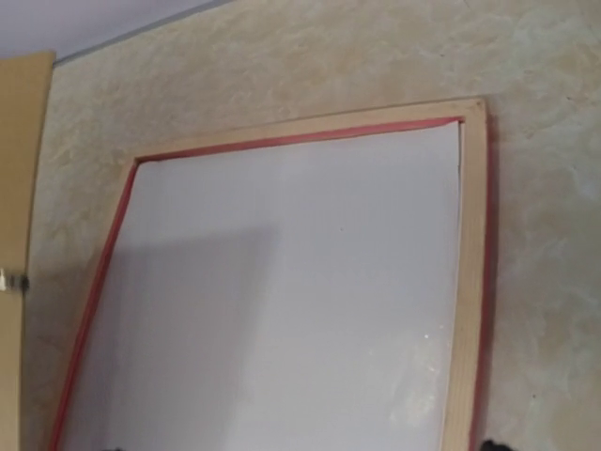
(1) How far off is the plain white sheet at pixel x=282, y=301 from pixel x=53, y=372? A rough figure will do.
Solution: They're about 247 mm apart.
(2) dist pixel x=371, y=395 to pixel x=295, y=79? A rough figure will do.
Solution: Roughly 272 mm in a straight line.
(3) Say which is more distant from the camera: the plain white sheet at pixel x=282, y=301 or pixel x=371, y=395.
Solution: The plain white sheet at pixel x=282, y=301 sits farther back.
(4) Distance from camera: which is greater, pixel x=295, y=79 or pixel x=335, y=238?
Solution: Pixel x=295, y=79.
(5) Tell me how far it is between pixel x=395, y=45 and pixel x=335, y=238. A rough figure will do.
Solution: Looks like 173 mm.
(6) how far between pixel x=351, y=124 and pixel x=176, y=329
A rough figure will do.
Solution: It's about 206 mm.
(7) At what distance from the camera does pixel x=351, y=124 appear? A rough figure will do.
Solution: 356 mm from the camera.
